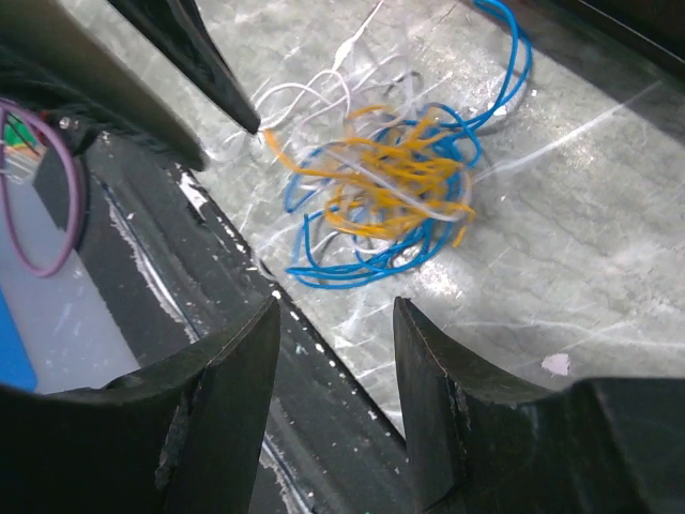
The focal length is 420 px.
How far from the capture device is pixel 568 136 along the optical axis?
6.41 inches

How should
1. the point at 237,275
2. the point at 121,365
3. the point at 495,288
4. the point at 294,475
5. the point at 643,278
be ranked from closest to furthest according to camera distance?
the point at 643,278, the point at 495,288, the point at 294,475, the point at 237,275, the point at 121,365

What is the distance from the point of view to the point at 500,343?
0.171m

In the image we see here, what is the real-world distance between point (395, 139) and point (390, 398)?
0.397ft

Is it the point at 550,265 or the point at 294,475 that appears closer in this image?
the point at 550,265

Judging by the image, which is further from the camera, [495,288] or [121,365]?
[121,365]

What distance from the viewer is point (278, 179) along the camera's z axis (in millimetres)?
234

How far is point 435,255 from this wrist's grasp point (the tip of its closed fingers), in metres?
0.060

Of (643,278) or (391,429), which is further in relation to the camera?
(391,429)

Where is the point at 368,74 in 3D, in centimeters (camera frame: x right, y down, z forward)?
(0.9, -9.0, 20.9)

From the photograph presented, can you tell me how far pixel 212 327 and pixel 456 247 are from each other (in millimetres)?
153

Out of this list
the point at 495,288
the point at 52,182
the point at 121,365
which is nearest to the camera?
the point at 495,288

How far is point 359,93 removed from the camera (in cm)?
21.1

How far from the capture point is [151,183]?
0.288m

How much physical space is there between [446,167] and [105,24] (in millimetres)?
317

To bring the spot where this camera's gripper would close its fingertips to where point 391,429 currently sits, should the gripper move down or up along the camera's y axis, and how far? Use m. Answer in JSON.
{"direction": "down", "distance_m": 0.062}

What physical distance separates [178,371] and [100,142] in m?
0.306

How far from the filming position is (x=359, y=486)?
0.199 meters

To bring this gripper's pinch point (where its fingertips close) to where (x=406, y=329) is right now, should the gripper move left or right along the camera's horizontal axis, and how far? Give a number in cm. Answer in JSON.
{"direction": "right", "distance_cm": 2.0}

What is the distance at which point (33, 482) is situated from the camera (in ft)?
0.133

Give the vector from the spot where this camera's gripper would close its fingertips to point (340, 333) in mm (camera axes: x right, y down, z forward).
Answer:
(0, 20, 60)

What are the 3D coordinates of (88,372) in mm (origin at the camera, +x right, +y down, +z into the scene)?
(-196, 87, 311)

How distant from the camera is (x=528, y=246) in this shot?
16.8cm

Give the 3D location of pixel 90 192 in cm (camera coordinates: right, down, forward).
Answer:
(-19.9, -4.8, 31.9)

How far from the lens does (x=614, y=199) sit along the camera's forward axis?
154mm

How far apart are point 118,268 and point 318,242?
16.8 cm

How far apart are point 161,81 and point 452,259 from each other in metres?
0.240
